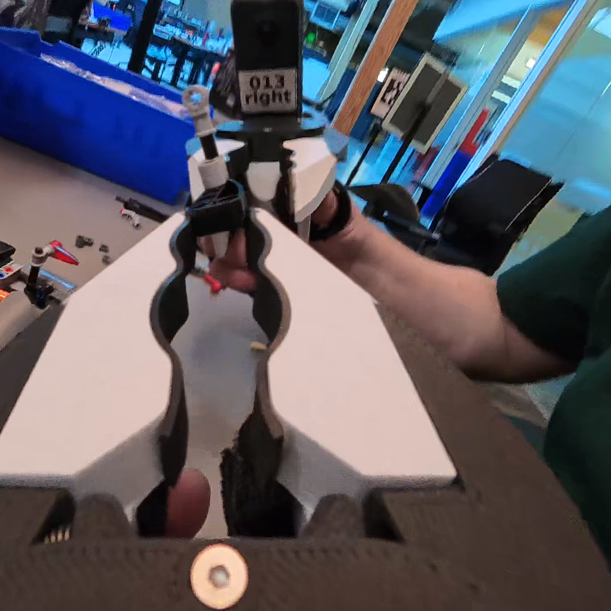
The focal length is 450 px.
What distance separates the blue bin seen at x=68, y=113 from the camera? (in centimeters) The estimated depth of the blue bin seen at x=68, y=113 from the camera is 44.7 cm.
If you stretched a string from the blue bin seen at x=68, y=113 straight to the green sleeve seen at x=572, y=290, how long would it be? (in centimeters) The straight-line distance between the blue bin seen at x=68, y=113 and the green sleeve seen at x=572, y=290 is 51.6 cm.
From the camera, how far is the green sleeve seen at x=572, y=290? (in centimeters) From where the picture was taken, the green sleeve seen at x=572, y=290 is about 42.0 cm away.
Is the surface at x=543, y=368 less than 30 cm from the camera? nope
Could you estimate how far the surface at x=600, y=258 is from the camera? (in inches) From where the picture was taken, the surface at x=600, y=258 is about 16.1 in away.
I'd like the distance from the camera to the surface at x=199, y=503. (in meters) In camera coordinates, the surface at x=199, y=503 has a depth of 0.200 m.
